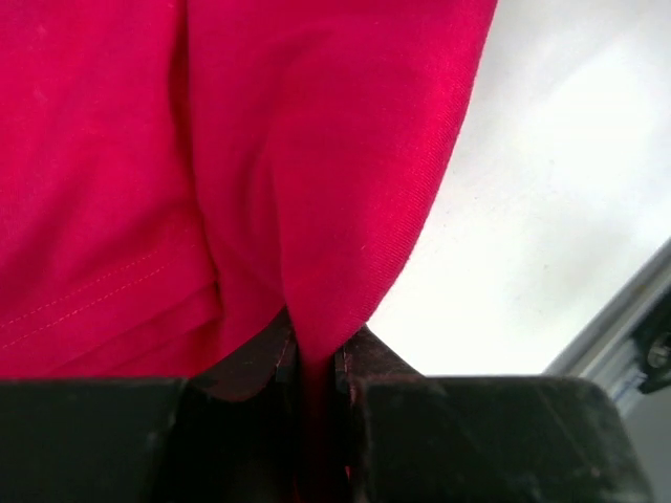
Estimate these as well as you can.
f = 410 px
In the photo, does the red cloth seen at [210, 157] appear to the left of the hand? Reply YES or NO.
YES.
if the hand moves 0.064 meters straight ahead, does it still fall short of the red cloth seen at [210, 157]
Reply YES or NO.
NO.
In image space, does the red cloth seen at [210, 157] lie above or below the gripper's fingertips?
Above.
